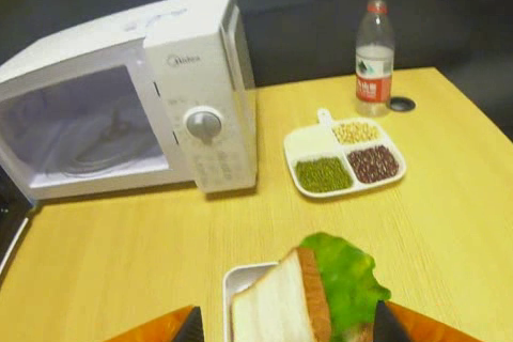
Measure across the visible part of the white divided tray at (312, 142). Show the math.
Real span ≈ 15.7 cm
Edges: (287, 163), (389, 138)
Apparent span = √((389 - 287)² + (163 - 138)²) = 105 px
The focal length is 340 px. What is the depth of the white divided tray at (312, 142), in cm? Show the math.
Distance from the camera = focal length × real span / apparent span = 340 × 15.7 / 105 = 50.8 cm
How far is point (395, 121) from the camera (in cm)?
54.9
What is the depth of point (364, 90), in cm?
53.8
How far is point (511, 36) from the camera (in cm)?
61.4
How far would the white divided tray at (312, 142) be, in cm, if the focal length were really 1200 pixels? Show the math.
Distance from the camera = focal length × real span / apparent span = 1200 × 15.7 / 105 = 179.4 cm
